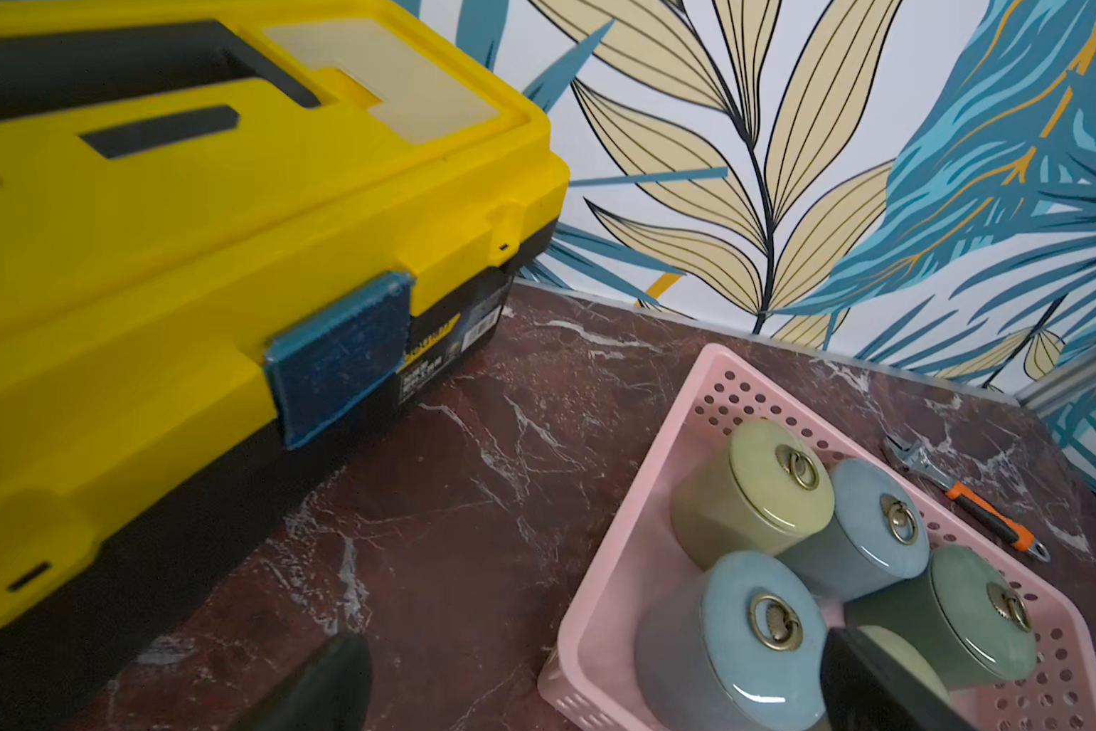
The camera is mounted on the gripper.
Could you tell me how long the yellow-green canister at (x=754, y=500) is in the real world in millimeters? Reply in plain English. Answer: Roughly 109 millimetres at its longest.
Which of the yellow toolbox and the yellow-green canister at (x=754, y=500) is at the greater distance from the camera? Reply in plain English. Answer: The yellow-green canister is further away.
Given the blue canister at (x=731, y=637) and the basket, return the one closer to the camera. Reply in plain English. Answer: Closer: the blue canister
